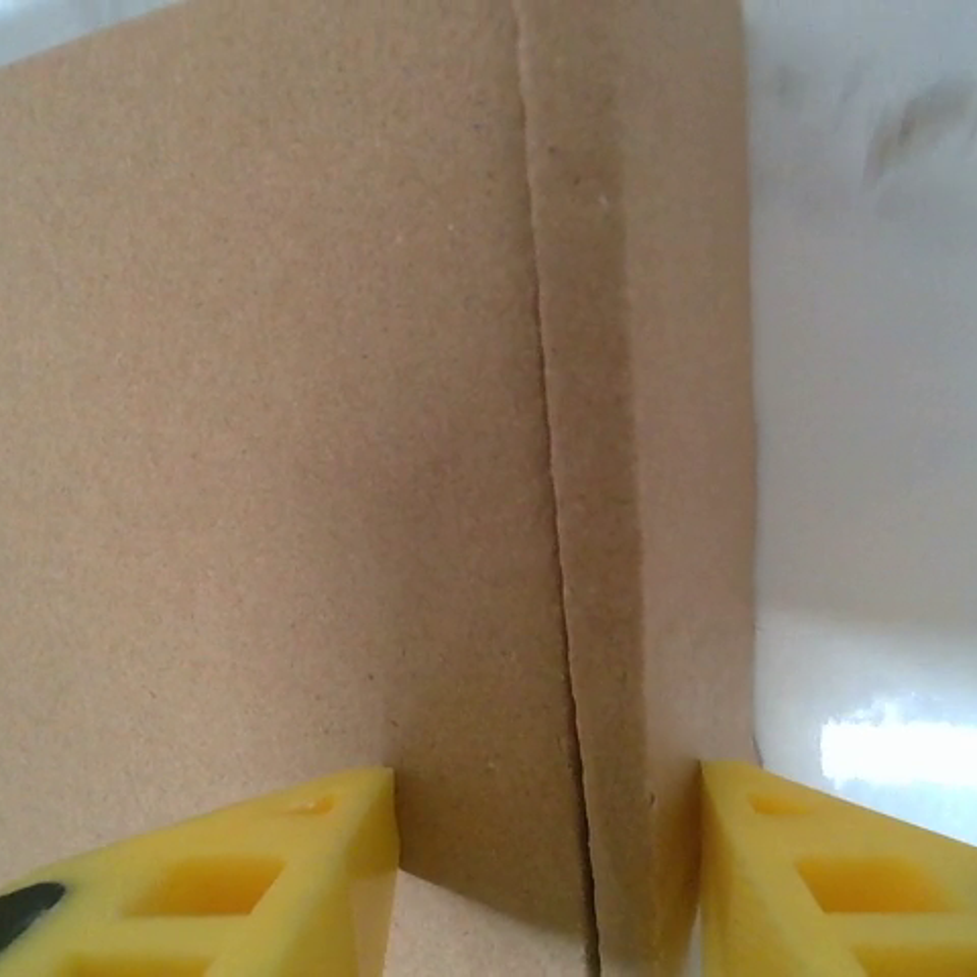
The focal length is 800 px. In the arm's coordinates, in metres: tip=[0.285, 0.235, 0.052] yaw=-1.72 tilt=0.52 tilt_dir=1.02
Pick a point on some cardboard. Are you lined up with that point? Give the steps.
Cardboard: at (322, 442)
Where the gripper would land: (542, 804)
Offset right in the image ≈ -0.024 m
Offset up in the image ≈ 0.041 m
Image right, in the arm's axes = (cos(yaw), sin(yaw)) = (cos(-1.72), sin(-1.72)) = (-0.149, -0.989)
Image up, in the arm's axes = (-sin(yaw), cos(yaw)) = (0.989, -0.149)
Move = offset right × image right + offset up × image up = -0.024 × (-0.149, -0.989) + 0.041 × (0.989, -0.149) = (0.044, 0.018) m
Goal = tip + move = (0.285, 0.235) + (0.044, 0.018) = (0.329, 0.253) m
Distance to move = √(0.044² + 0.018²) = 0.048 m
Lined up (within 0.02 m)? 0.048 ≥ 0.02, so no
